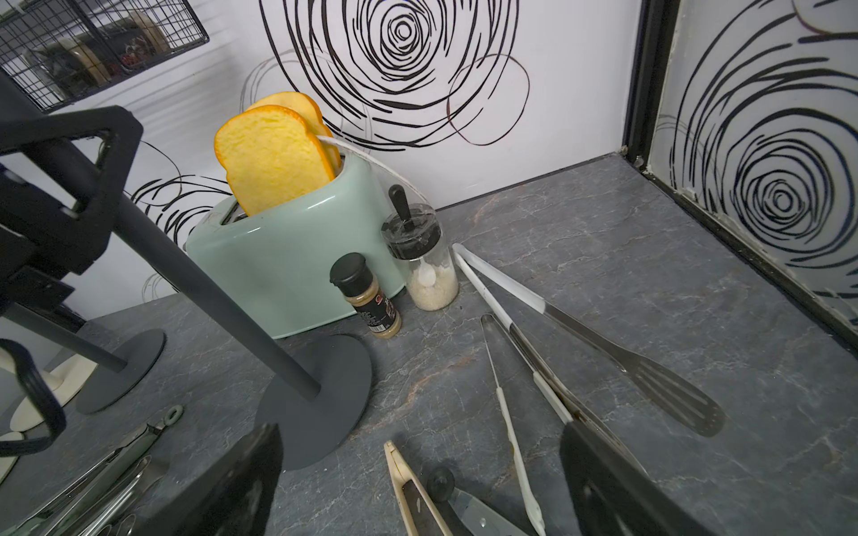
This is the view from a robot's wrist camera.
Is the gripper's right side, from the camera's view, the side facing the mint-green toaster @ (266, 255)? -> no
In a frame centered on the spice jar @ (412, 233) with image x pointing right, is the x coordinate of the mint-green toaster @ (266, 255) negative or positive? -> negative
Of the two sideways gaps around the dark rack @ (73, 45), is the gap to the left border the larger one? -> no
